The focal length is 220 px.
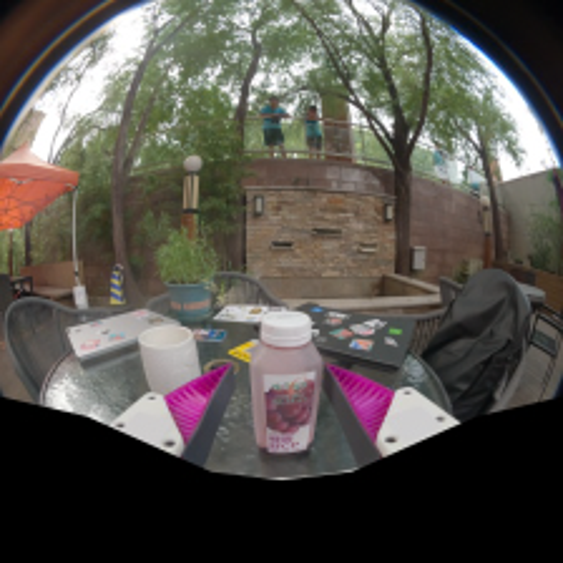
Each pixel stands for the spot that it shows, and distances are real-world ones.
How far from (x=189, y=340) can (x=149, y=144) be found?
3.588 m

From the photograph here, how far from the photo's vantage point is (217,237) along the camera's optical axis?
287.2cm

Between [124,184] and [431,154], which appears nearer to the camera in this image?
[124,184]

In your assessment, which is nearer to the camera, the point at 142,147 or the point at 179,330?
the point at 179,330

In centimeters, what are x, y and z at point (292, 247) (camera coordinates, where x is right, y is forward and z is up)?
(14.9, 328.8, 49.3)

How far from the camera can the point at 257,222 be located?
3.166m

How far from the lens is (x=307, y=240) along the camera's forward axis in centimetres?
329.0

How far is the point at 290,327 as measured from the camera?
0.170m

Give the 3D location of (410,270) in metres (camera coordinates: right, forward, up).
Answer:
(2.361, 3.560, 0.186)

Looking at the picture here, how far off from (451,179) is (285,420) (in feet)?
17.603

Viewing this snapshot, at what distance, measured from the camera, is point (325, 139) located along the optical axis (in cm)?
307.5

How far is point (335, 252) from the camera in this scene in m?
3.363

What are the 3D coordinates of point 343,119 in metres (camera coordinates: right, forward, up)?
(1.068, 2.998, 2.855)

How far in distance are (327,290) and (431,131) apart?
4.090 metres

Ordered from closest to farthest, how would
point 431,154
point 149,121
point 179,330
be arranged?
point 179,330 < point 149,121 < point 431,154

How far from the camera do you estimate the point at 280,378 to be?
6.58 inches

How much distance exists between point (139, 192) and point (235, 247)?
1.790 meters

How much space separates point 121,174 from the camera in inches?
94.17

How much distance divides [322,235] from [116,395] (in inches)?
130.34

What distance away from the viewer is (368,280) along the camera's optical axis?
11.445ft

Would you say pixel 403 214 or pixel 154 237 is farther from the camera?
pixel 403 214

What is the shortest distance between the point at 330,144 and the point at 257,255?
2232 millimetres

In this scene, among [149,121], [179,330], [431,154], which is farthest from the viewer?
[431,154]
